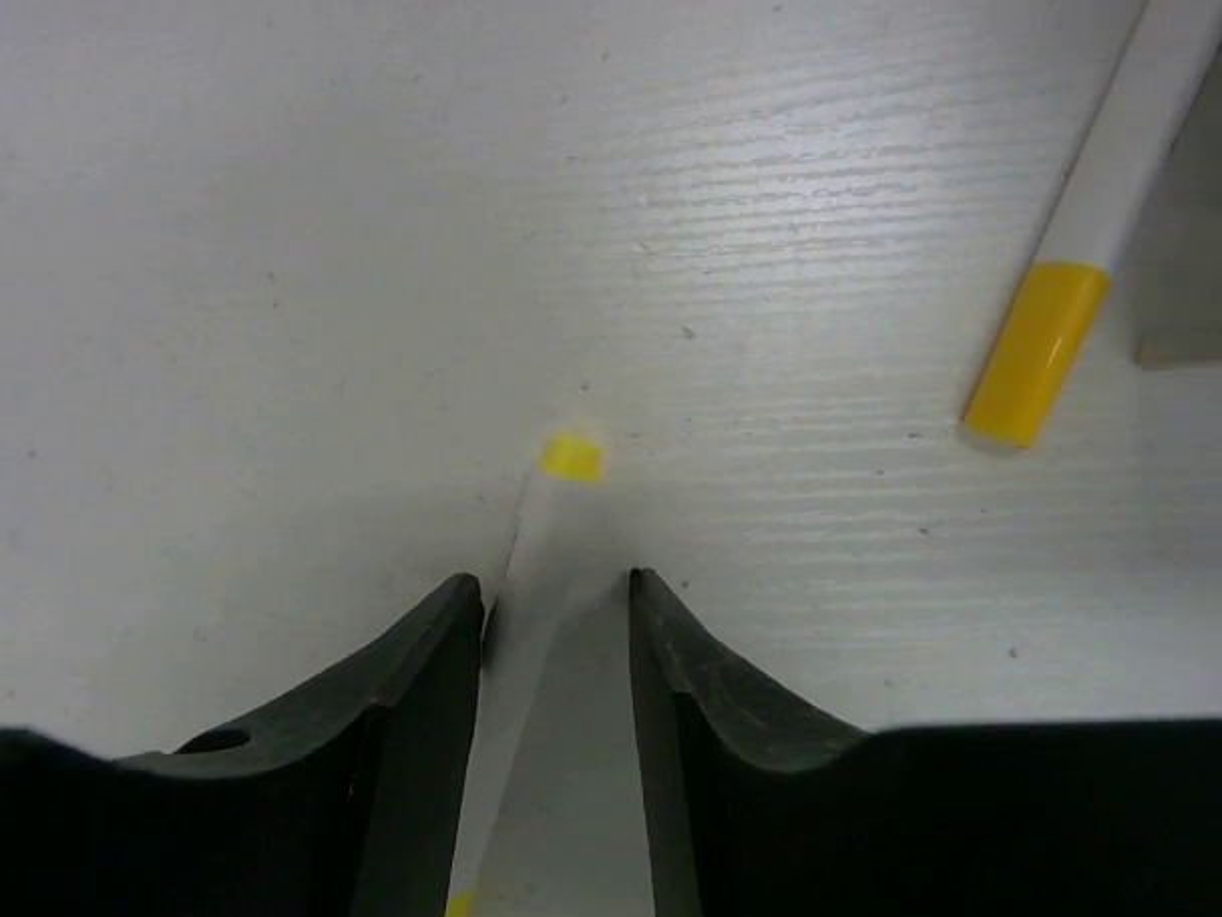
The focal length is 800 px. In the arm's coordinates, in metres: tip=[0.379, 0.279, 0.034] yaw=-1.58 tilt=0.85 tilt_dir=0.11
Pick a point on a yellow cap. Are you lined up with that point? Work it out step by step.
Yellow cap: pixel (1058, 298)
Going straight down, the gripper lands at: (558, 586)
Offset right in the image: about 0.087 m
Offset up in the image: about 0.050 m
Image right, in the arm's axes = (cos(yaw), sin(yaw)) = (cos(-1.58), sin(-1.58)) = (-0.009, -1.000)
Image up, in the arm's axes = (-sin(yaw), cos(yaw)) = (1.000, -0.009)
Move = offset right * image right + offset up * image up = 0.087 * (-0.009, -1.000) + 0.050 * (1.000, -0.009) = (0.049, -0.087) m
New position = tip + move = (0.379, 0.279) + (0.049, -0.087) = (0.428, 0.192) m
Length of the move = sqrt(0.049^2 + (-0.087)^2) = 0.100 m
Lined up (within 0.02 m)? 0.100 >= 0.02, so no
